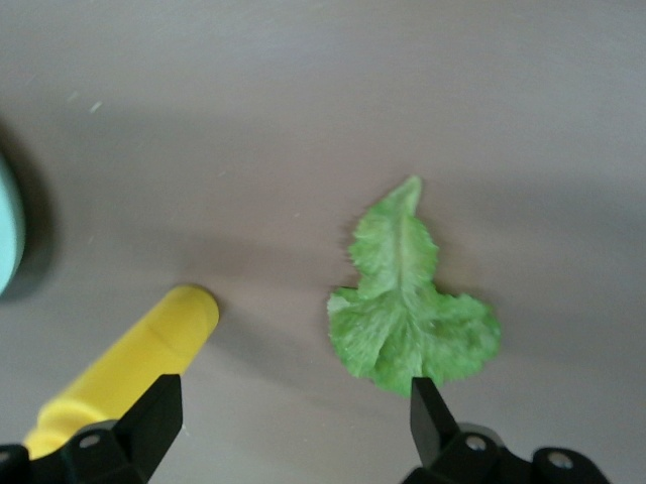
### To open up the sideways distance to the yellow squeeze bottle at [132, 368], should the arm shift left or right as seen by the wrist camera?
Right.

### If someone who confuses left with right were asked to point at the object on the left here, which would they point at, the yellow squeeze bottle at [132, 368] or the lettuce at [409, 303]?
The lettuce.

